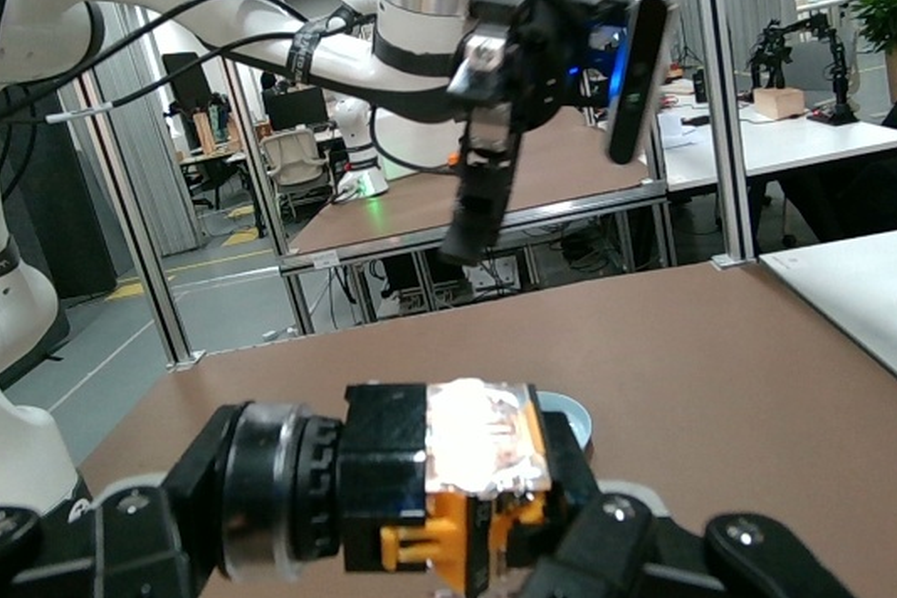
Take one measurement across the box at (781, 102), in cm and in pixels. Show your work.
Physical size ≈ 19.2 cm
Edge pixels: (755, 104), (804, 102)
Size in pixels = √((804 - 755)² + (104 - 102)²) = 49 px
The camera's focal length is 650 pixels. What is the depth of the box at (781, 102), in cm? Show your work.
Distance = focal length · physical size / size in pixels = 650 · 19.2 / 49 = 254.7 cm
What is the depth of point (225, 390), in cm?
118.0
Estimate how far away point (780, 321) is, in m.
1.00
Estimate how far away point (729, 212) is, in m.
1.23
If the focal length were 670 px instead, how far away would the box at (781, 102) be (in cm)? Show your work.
Distance = focal length · physical size / size in pixels = 670 · 19.2 / 49 = 262.5 cm
